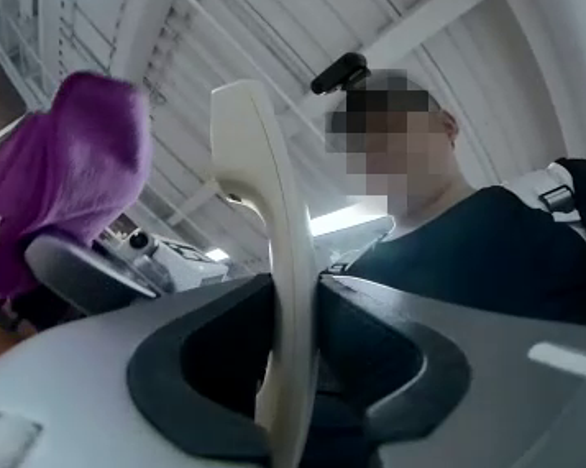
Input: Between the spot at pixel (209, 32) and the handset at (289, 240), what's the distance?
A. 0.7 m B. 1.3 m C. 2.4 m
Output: C.
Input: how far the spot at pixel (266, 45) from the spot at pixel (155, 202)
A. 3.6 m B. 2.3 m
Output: A.
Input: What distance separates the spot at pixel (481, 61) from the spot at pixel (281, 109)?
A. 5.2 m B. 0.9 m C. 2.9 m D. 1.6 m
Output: D.
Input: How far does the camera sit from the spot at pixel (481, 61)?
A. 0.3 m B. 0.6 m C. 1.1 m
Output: C.
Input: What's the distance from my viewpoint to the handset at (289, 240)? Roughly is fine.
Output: 0.1 m
